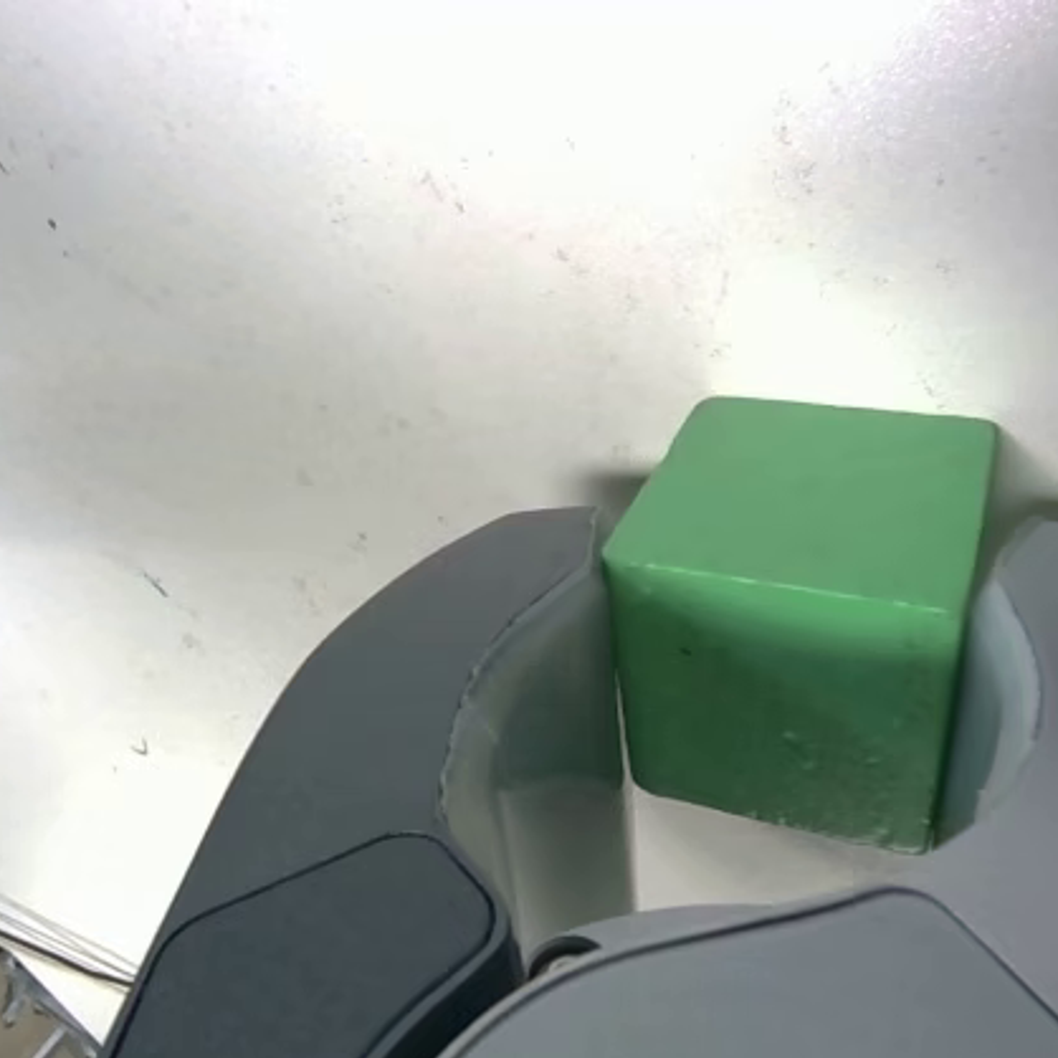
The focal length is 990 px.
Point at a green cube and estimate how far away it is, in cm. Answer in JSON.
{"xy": [793, 558], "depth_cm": 10.4}
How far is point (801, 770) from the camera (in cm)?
11.3
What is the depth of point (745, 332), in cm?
13.0
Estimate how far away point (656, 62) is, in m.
0.113
